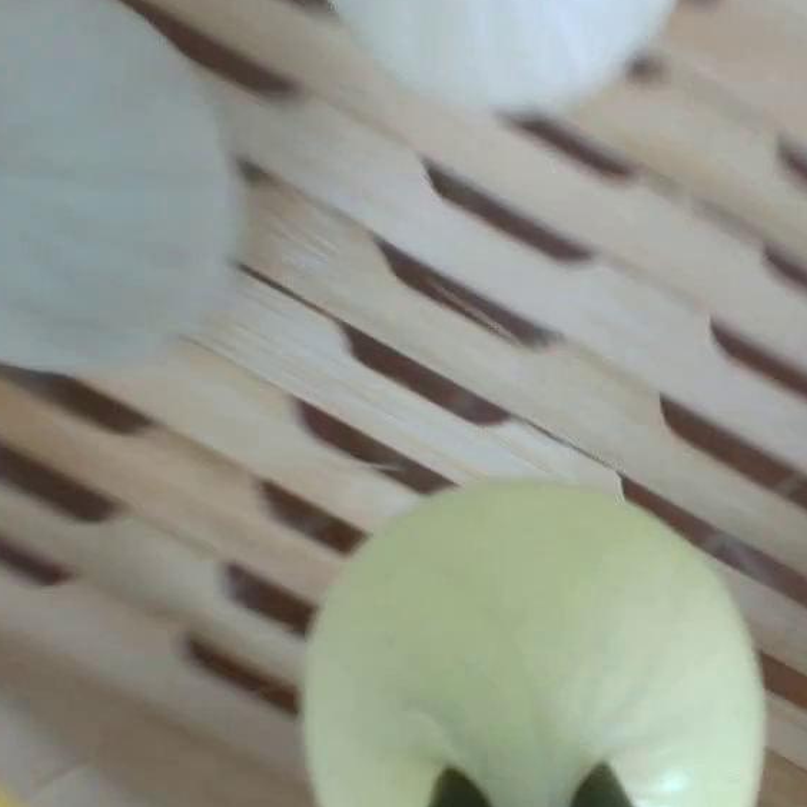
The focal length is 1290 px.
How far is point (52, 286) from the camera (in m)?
0.22
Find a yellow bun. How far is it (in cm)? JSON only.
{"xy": [534, 650], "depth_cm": 11.8}
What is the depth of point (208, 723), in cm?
23.1
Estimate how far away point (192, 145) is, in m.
0.22
